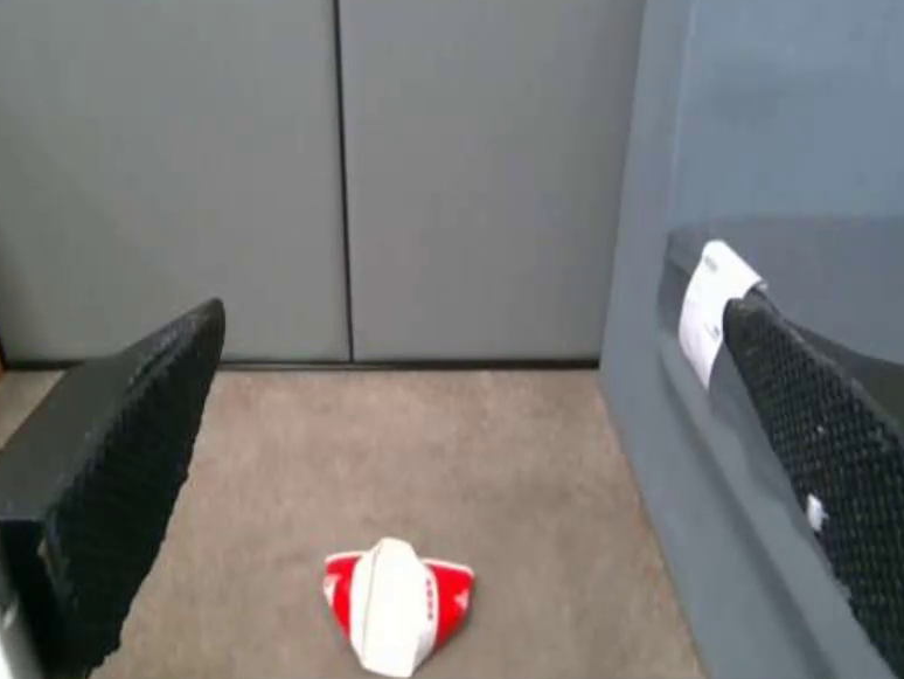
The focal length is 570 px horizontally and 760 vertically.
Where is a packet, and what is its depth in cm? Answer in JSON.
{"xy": [396, 605], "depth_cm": 58.4}
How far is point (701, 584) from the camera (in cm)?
55.9
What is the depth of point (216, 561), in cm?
67.3
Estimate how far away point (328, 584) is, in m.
0.62
